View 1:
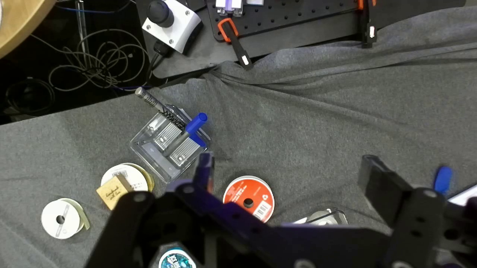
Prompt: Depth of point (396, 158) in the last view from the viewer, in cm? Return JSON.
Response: {"result_cm": 53.2}

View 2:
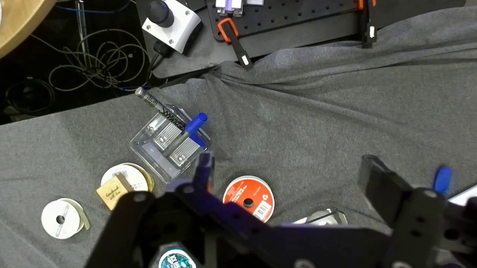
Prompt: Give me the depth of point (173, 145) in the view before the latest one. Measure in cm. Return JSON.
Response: {"result_cm": 53.8}

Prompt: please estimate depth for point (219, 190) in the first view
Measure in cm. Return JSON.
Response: {"result_cm": 56.9}

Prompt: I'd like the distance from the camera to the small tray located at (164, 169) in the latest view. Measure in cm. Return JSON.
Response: {"result_cm": 51.1}

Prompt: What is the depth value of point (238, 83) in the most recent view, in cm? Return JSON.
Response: {"result_cm": 53.7}

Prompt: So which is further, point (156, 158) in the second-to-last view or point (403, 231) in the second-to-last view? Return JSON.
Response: {"result": "point (156, 158) in the second-to-last view"}

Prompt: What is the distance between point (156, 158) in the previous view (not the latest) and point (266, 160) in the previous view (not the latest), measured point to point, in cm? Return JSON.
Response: {"result_cm": 21.5}

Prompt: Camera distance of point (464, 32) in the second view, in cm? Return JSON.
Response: {"result_cm": 49.0}

